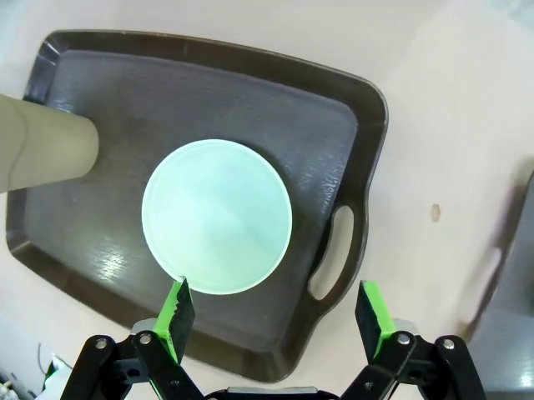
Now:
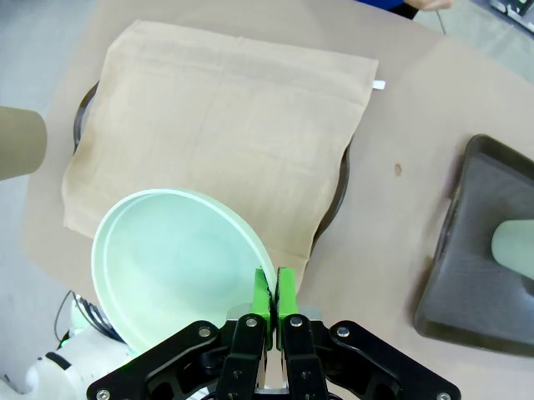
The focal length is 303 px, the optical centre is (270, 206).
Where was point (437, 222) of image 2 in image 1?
[479, 278]
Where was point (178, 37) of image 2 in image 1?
[118, 25]
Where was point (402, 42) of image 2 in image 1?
[442, 19]
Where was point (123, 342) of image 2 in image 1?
hidden
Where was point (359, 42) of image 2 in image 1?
[380, 17]
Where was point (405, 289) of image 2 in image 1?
hidden
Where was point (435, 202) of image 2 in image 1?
[479, 253]
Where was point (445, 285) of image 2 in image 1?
[477, 350]
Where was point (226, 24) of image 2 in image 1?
out of view
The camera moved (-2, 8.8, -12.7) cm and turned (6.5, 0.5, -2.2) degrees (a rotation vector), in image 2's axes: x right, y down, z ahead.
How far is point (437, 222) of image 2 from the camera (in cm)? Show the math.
In image 1: (479, 278)
Lens distortion: too large to triangulate
Depth ≈ 37.0 cm
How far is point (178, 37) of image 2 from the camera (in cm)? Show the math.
In image 1: (118, 25)
Lens distortion: too large to triangulate
Depth ≈ 41.0 cm
